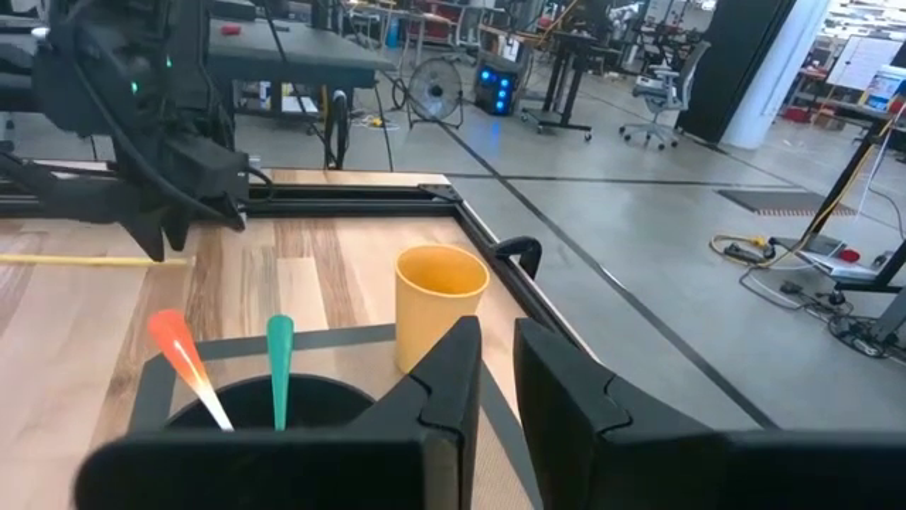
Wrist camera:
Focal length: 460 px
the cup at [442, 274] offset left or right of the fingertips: left by 2 cm
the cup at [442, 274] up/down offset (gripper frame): down by 11 cm
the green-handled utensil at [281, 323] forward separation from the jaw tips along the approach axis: 17 cm
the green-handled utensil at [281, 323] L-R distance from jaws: left by 13 cm
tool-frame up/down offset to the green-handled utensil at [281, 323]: down by 9 cm
